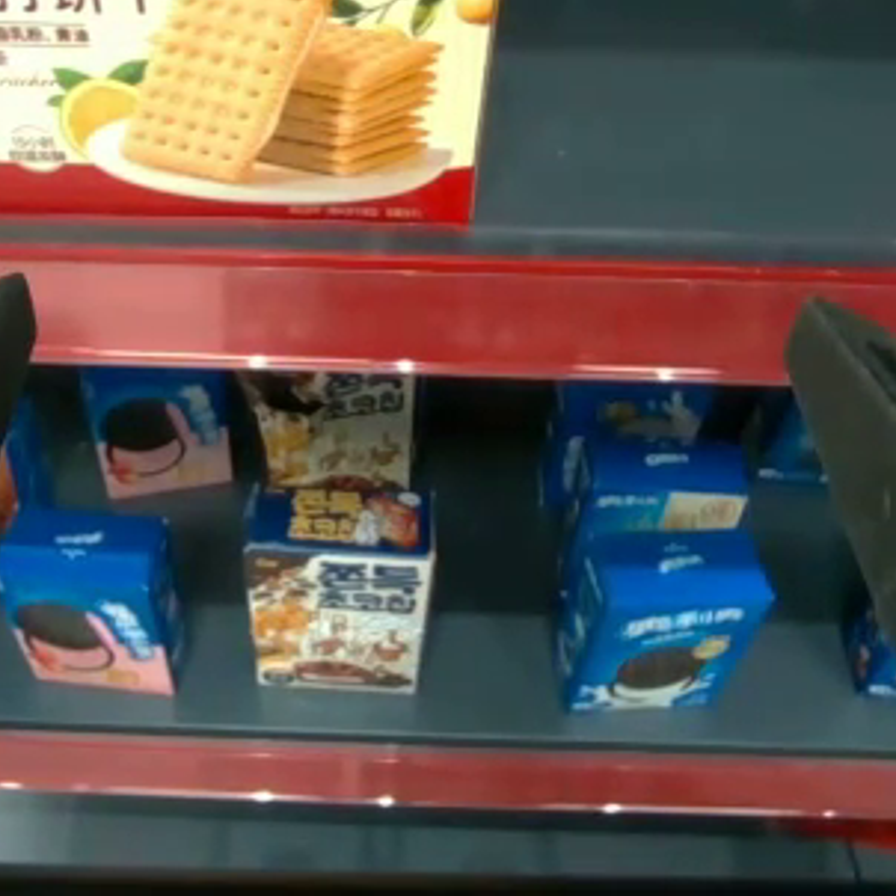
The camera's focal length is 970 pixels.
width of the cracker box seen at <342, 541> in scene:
0.109 m.
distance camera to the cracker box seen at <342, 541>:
0.566 m.
